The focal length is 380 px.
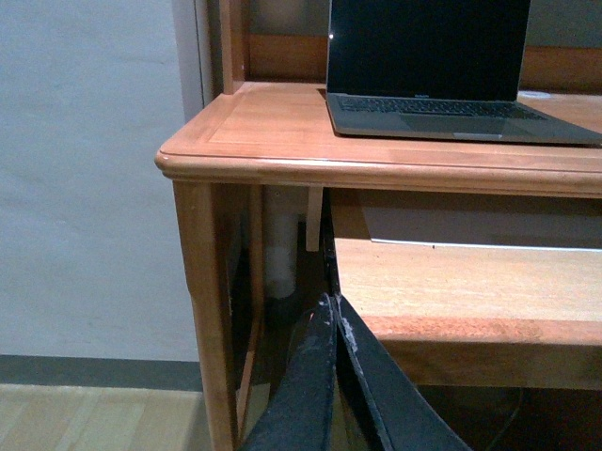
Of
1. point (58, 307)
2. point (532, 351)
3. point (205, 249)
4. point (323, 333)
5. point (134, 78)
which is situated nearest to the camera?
point (323, 333)

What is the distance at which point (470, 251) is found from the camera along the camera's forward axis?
0.378 metres

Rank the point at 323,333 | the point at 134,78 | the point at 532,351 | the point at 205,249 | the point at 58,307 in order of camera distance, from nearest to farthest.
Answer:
the point at 323,333, the point at 532,351, the point at 205,249, the point at 134,78, the point at 58,307

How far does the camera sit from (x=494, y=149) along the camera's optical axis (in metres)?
0.397

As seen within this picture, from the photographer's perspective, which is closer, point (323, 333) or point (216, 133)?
point (323, 333)

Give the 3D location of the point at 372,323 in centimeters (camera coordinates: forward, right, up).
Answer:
(26.0, 4.9, -6.4)

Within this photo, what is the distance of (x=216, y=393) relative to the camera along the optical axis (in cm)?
51.0

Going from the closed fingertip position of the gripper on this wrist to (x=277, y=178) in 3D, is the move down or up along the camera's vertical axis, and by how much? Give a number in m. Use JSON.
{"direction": "up", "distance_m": 0.071}

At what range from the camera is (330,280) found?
343 millimetres

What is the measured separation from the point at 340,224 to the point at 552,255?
21.6 cm

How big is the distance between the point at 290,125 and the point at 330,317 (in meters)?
0.402

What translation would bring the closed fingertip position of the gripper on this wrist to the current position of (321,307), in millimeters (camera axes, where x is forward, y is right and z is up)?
(-10, -4, 3)

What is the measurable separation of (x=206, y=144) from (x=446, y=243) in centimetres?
26.7

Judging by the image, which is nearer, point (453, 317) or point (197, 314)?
point (453, 317)

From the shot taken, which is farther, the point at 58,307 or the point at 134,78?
the point at 58,307

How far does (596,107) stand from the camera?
64.6cm

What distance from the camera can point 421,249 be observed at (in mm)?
377

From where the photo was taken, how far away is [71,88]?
0.592m

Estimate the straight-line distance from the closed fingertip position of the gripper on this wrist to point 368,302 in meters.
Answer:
0.209

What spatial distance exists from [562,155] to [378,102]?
0.250m

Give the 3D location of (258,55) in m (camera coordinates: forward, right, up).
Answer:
(0.758, -0.086, 0.356)

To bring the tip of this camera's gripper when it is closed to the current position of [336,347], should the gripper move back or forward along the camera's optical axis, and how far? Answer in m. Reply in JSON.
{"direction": "back", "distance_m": 0.021}

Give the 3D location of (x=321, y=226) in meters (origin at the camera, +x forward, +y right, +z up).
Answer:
(0.419, 0.023, 0.005)

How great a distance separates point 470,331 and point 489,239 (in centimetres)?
17.8

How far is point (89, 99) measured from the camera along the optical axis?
0.601m

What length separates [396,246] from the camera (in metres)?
0.381

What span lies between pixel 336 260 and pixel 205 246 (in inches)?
5.69
